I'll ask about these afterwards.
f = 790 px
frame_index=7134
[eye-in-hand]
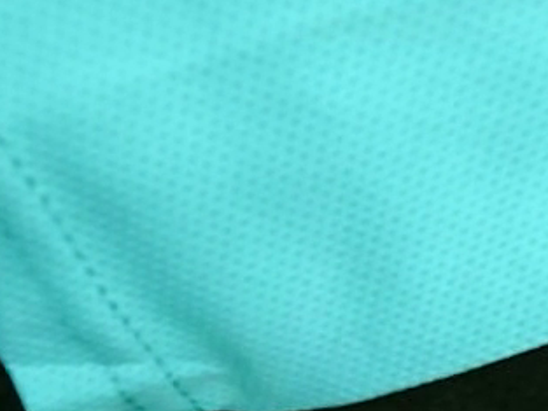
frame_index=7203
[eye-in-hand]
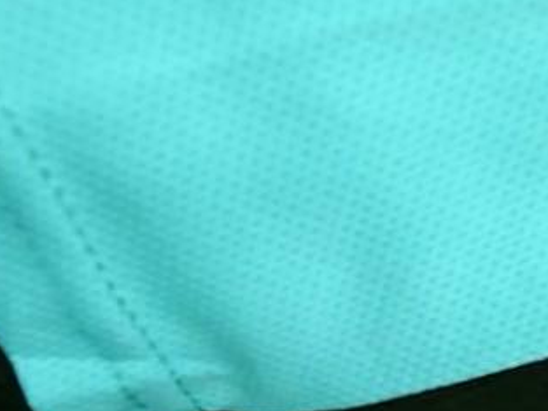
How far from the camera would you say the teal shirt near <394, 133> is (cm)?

11.2 cm

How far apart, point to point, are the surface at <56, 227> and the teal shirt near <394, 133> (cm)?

4.8 cm

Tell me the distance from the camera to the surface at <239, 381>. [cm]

11.6 cm

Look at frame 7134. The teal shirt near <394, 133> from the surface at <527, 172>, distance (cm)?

2.0 cm

